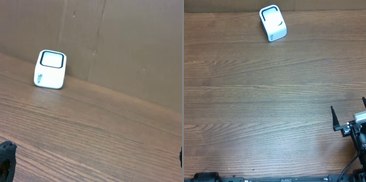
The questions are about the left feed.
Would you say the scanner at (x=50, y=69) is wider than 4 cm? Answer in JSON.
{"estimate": true}
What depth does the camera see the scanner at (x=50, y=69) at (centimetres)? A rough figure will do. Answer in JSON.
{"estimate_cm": 51}
